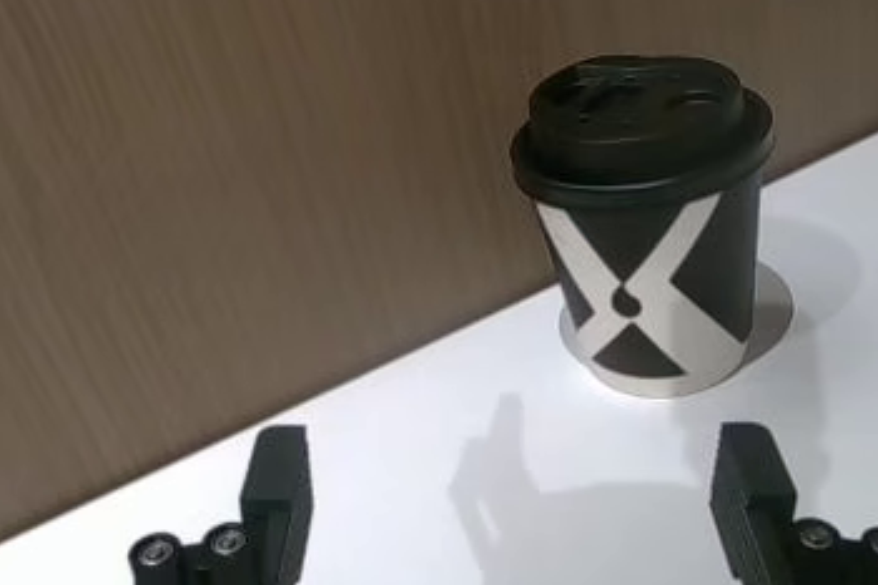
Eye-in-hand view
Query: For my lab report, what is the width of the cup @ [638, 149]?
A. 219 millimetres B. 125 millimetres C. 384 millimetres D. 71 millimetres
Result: D.
